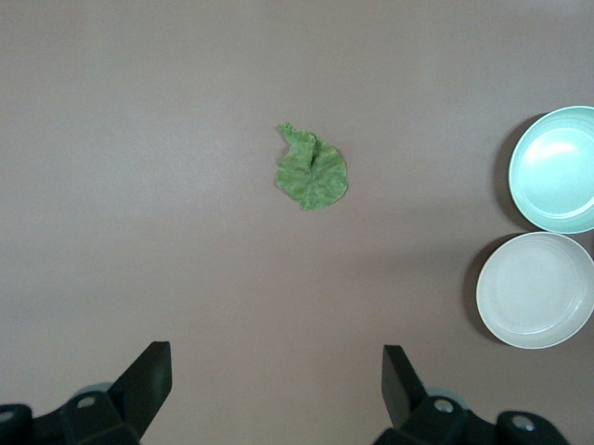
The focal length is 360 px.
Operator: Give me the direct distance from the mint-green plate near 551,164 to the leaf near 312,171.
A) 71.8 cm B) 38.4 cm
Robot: B) 38.4 cm
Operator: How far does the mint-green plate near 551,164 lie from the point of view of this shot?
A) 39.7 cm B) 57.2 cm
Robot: B) 57.2 cm
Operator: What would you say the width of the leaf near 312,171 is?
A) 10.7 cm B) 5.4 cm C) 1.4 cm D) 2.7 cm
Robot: A) 10.7 cm
